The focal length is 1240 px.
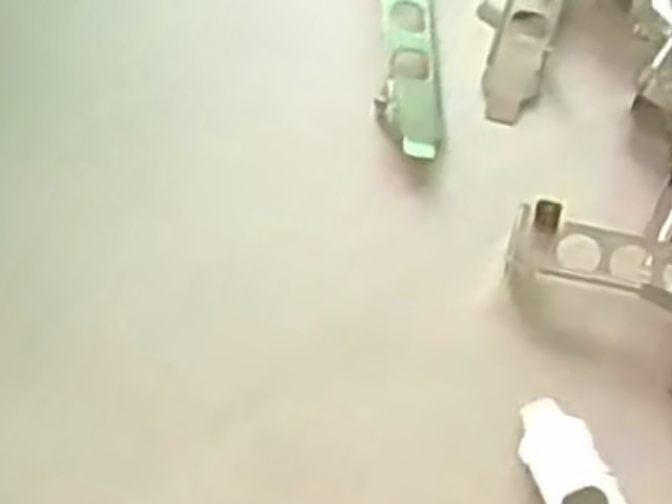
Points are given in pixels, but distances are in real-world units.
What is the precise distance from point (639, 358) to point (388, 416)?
2.89 inches

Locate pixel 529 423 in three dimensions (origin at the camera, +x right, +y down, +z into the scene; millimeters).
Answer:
(54, 48, 342)

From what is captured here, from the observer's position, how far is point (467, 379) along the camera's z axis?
35.2 cm

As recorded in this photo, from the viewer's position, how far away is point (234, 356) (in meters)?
0.361

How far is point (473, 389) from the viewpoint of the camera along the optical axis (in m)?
0.351

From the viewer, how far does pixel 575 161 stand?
0.382m

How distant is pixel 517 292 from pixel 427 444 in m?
0.053

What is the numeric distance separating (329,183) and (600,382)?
0.104m

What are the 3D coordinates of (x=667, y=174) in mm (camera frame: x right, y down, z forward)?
(102, -24, 372)

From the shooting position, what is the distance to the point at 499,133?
1.275ft

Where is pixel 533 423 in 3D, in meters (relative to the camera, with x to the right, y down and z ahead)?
(0.055, 0.048, 0.341)

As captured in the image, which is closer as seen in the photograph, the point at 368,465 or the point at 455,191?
the point at 368,465

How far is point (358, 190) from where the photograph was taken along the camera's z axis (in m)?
0.384

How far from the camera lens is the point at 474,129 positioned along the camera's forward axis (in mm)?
389

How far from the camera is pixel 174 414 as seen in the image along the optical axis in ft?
1.161

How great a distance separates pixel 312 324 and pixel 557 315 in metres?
0.072

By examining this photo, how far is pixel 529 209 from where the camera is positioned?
36.0 centimetres

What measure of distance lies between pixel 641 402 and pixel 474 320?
5.3cm

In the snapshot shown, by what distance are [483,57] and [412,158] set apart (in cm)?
4.5

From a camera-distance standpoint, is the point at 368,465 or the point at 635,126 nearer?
the point at 368,465

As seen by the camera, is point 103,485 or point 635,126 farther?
point 635,126
